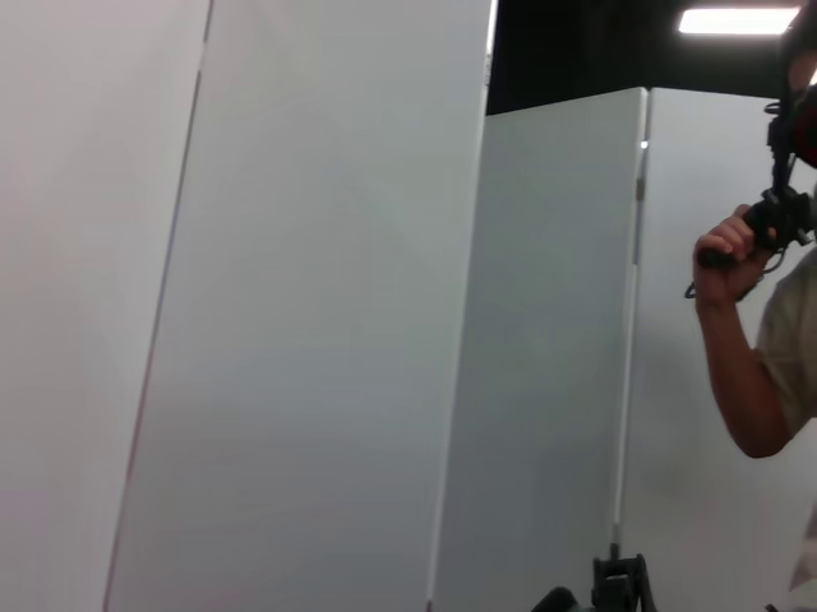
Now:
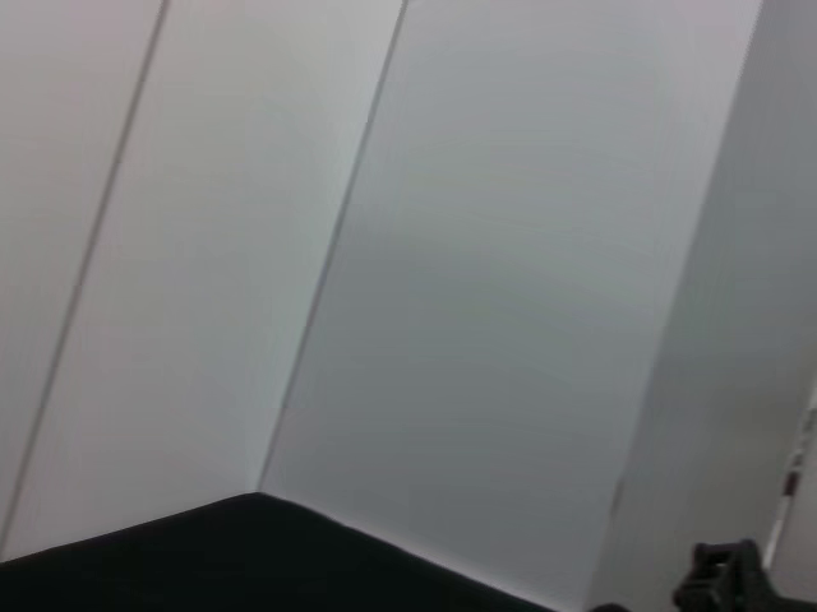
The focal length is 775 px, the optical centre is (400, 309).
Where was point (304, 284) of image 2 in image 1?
[110, 480]
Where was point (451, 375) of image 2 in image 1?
[266, 537]
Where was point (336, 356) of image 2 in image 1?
[154, 541]
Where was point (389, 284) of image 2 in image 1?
[196, 462]
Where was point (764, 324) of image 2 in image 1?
[563, 413]
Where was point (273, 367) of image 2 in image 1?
[90, 568]
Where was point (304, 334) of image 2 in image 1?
[120, 526]
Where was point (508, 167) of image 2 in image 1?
[287, 337]
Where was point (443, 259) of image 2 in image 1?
[242, 429]
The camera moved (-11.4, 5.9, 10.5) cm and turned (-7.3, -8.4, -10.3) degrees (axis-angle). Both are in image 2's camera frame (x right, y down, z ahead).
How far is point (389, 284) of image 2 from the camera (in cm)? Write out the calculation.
In image 1: (196, 462)
Lens distortion: small
With the camera's turn undone = (196, 462) rotated by (7.3, 8.4, 10.3) degrees = (301, 332)
Shift in x = 301 - 389 = -88 px
Pixels from centre = 301 - 400 = -99 px
Depth = (focal length × move right - pixels from centre × move ahead) / shift = (775 × (-11.4) - (-99) × 10.5) / (-88) = (-8835 - (-1039.5)) / (-88) = -7795.5 / (-88) = 88.6 cm
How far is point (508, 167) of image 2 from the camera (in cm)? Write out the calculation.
In image 1: (287, 337)
Lens distortion: small
With the camera's turn undone = (287, 337) rotated by (7.3, 8.4, 10.3) degrees = (406, 228)
Shift in x = 406 - 508 = -102 px
Pixels from centre = 406 - 400 = 6 px
Depth = (focal length × move right - pixels from centre × move ahead) / shift = (775 × (-11.4) - 6 × 10.5) / (-102) = (-8835 - 63) / (-102) = -8898 / (-102) = 87.2 cm
